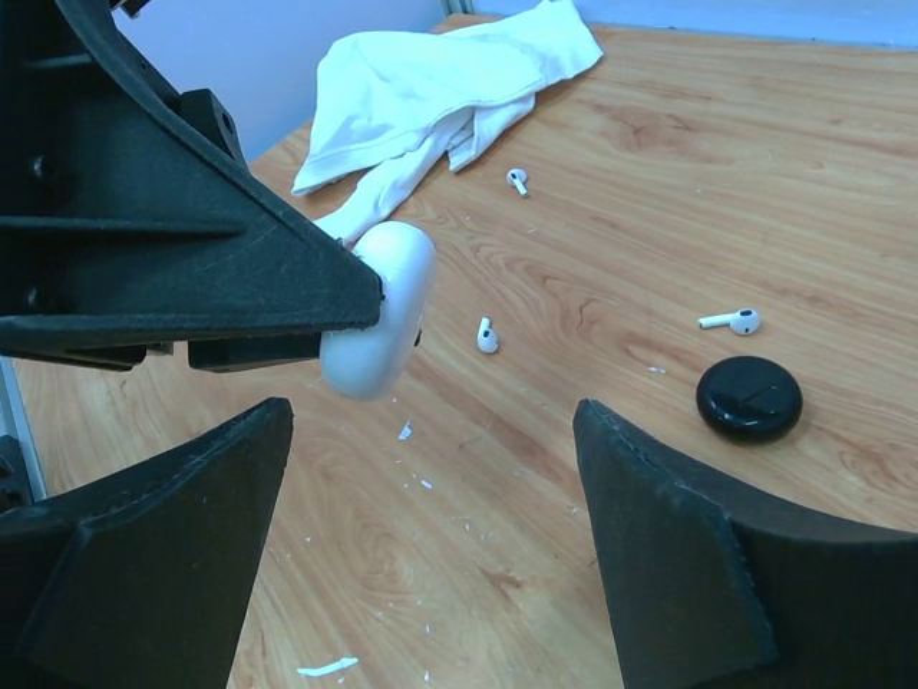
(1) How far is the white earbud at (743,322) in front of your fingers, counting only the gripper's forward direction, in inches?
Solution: about 5.2 inches
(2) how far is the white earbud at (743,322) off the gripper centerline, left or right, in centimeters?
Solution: right: 17.2 centimeters
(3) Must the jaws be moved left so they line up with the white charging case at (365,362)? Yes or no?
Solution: yes
